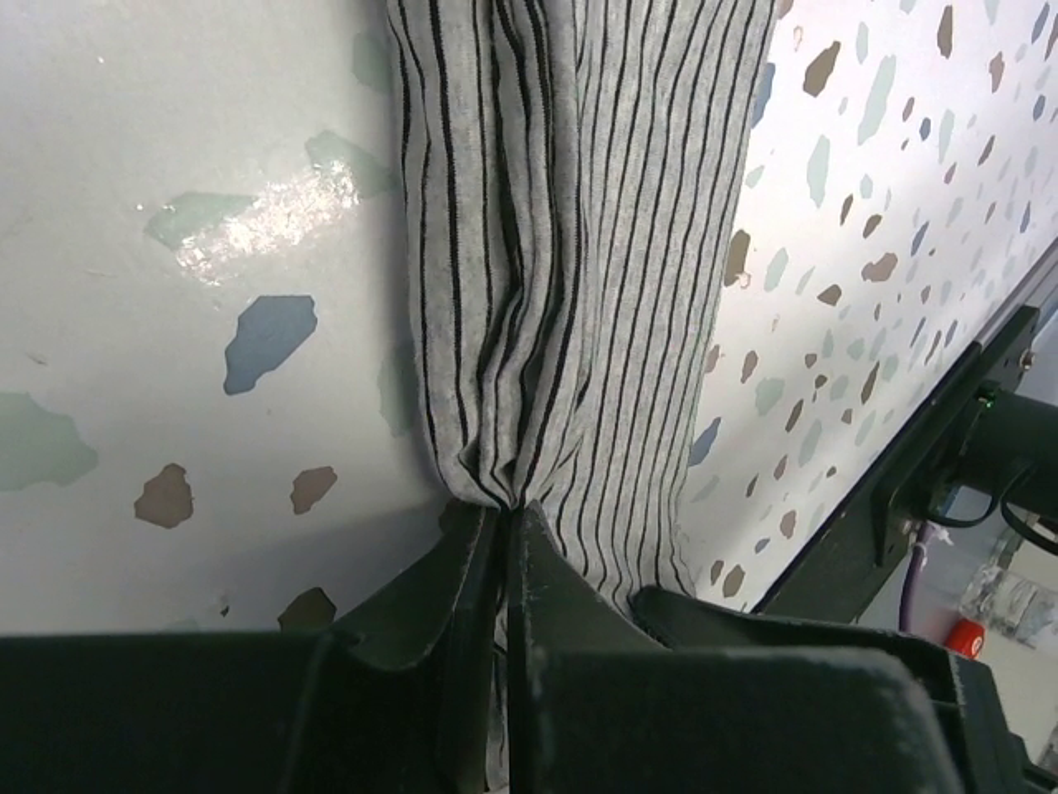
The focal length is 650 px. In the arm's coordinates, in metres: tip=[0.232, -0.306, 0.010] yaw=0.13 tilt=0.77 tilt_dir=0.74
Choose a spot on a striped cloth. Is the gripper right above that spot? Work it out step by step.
Striped cloth: pixel (574, 131)
Going straight down, the gripper lands at: (490, 498)
Offset right in the picture ≈ 0.011 m
Offset up in the picture ≈ 0.080 m
Picture right, in the arm's axes = (cos(yaw), sin(yaw)) = (cos(0.13), sin(0.13)) = (0.992, 0.130)
Picture up, in the arm's axes = (-sin(yaw), cos(yaw)) = (-0.130, 0.992)
Move = offset right · picture right + offset up · picture up = 0.011 · (0.992, 0.130) + 0.080 · (-0.130, 0.992) = (0.001, 0.081) m
Goal = tip + move = (0.232, -0.306) + (0.001, 0.081) = (0.233, -0.225) m
Length of the move = √(0.001² + 0.081²) = 0.081 m
Lined up (within 0.02 m)? 0.081 ≥ 0.02, so no
